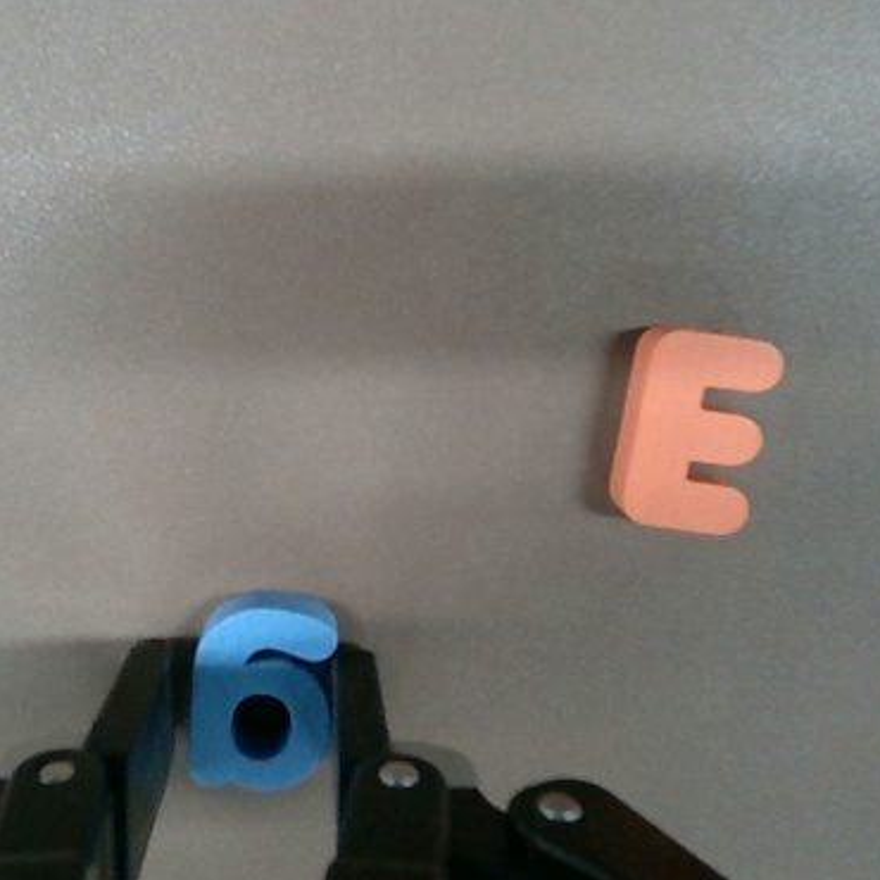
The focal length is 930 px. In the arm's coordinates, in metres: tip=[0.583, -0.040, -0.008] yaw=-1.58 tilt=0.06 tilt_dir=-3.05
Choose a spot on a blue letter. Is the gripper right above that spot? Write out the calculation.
Blue letter: pixel (260, 686)
Going straight down, the gripper lands at: (249, 729)
Gap right in the image ≈ 0.003 m
Gap up in the image ≈ 0.014 m
Image right, in the arm's axes = (cos(yaw), sin(yaw)) = (cos(-1.58), sin(-1.58)) = (-0.009, -1.000)
Image up, in the arm's axes = (-sin(yaw), cos(yaw)) = (1.000, -0.009)
Move = gap right × image right + gap up × image up = 0.003 × (-0.009, -1.000) + 0.014 × (1.000, -0.009) = (0.014, -0.003) m
Goal = tip + move = (0.583, -0.040) + (0.014, -0.003) = (0.597, -0.043) m
Length of the move = √(0.014² + (-0.003)²) = 0.014 m
Lined up (within 0.02 m)? 0.014 < 0.02, so yes
